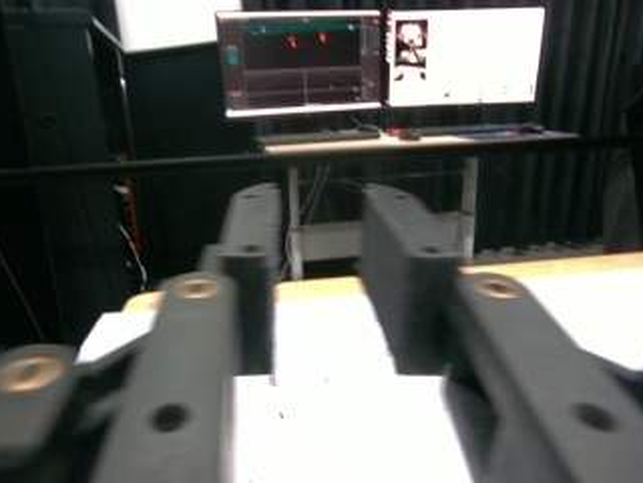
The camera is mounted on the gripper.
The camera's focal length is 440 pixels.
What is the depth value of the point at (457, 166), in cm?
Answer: Maybe 217.1 cm.
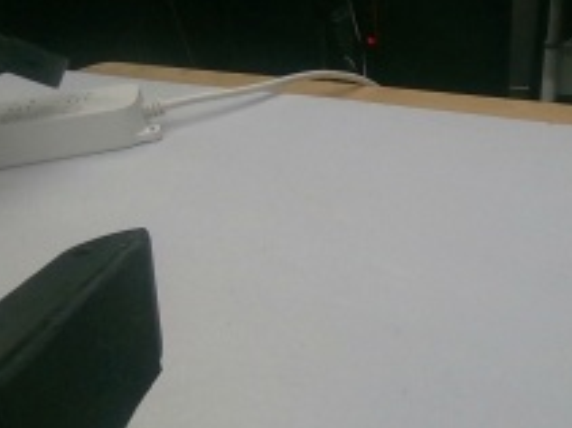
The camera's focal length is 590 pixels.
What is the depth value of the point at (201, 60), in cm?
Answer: Maybe 173.9 cm.
